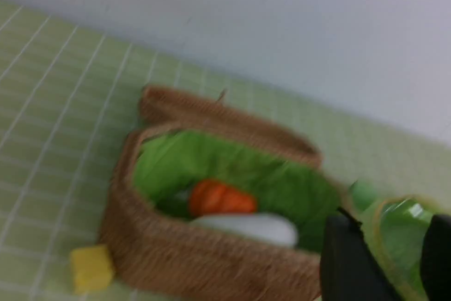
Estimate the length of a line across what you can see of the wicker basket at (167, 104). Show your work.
Physical size ≈ 25.6 cm
Opposite edges: (142, 95), (305, 139)
Size in pixels = √((305 - 142)² + (139 - 95)²) = 169 px
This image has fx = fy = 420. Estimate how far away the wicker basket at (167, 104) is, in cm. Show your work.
Distance from the camera = focal length × physical size / size in pixels = 420 × 25.6 / 169 = 63.6 cm
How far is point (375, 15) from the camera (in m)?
0.71
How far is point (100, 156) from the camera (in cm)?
53.9
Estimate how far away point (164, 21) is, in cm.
75.5
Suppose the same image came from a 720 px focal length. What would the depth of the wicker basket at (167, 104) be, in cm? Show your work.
Distance from the camera = focal length × physical size / size in pixels = 720 × 25.6 / 169 = 109.1 cm
